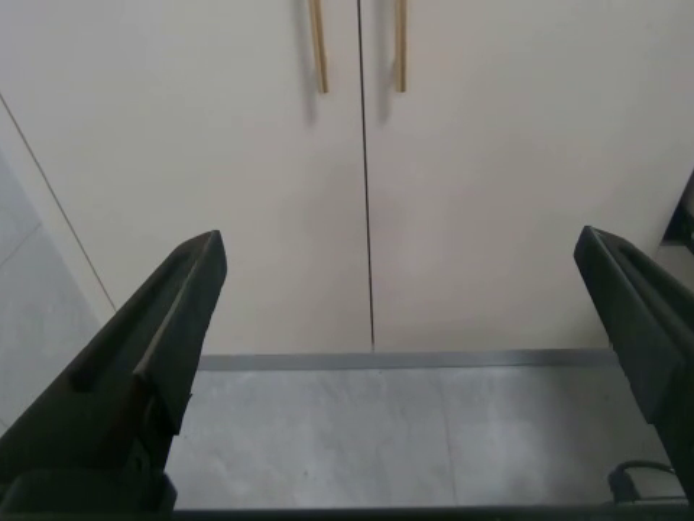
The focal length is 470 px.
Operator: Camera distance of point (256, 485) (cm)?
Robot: 72.5cm
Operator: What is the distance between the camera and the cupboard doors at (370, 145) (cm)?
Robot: 53.9cm
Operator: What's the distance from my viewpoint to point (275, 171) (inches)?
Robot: 22.3in
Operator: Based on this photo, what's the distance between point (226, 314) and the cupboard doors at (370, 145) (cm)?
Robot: 35.0cm
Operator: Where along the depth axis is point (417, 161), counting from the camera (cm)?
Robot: 55.0cm
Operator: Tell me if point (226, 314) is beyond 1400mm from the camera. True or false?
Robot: False
